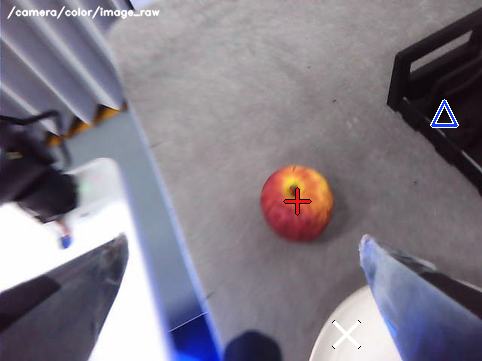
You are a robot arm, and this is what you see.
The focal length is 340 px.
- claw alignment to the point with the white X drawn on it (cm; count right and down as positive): 8.9, 16.6
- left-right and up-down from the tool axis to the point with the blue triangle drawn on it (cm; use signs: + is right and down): 21.9, -0.4
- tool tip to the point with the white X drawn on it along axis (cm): 11.7
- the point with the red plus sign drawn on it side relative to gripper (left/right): right
